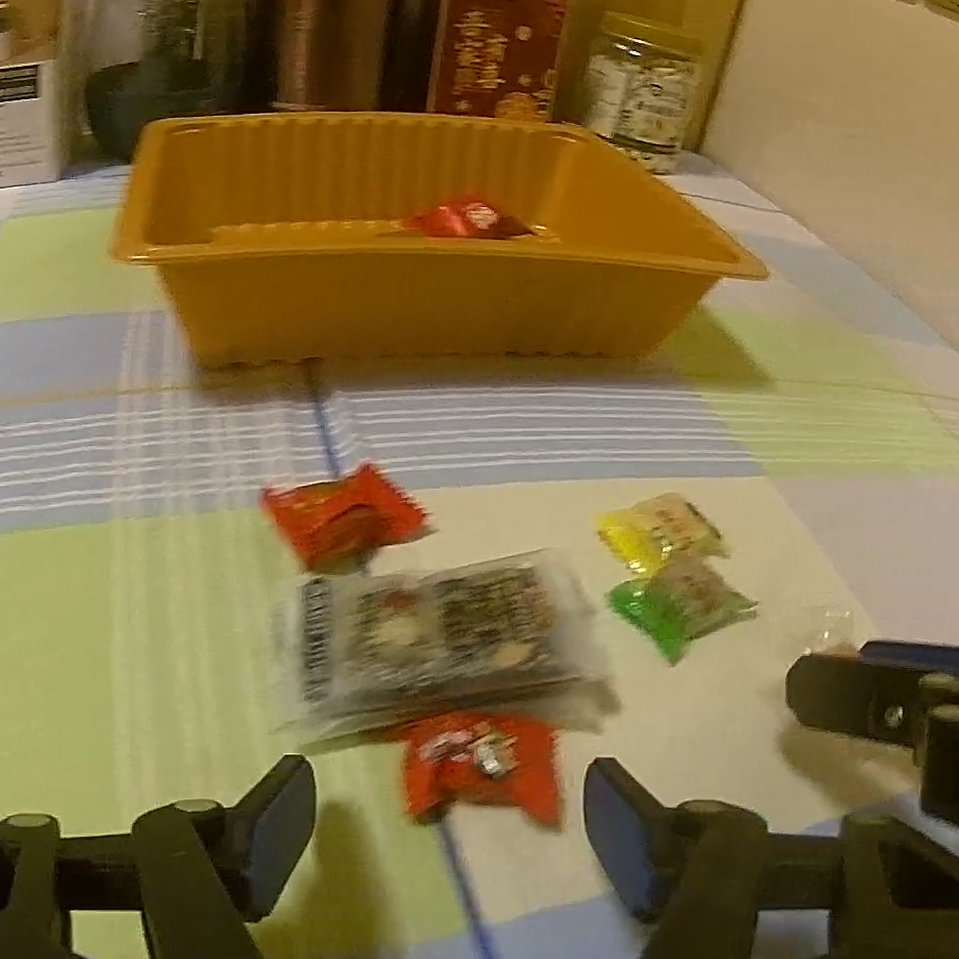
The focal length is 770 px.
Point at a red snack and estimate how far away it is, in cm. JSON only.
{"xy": [458, 758], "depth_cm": 17.7}
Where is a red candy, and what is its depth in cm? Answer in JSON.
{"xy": [469, 217], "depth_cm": 38.0}
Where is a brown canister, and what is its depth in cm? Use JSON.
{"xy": [327, 32], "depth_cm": 43.4}
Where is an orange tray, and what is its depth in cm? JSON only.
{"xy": [600, 282], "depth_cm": 29.1}
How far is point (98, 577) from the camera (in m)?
0.213
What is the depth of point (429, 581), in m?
0.203
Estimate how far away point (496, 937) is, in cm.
16.1
